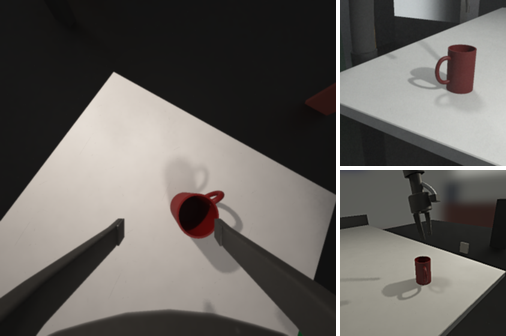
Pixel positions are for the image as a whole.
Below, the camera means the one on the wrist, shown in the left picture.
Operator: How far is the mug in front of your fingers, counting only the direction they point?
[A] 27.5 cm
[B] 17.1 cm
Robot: B
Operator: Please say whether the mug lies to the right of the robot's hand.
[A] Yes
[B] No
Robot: A
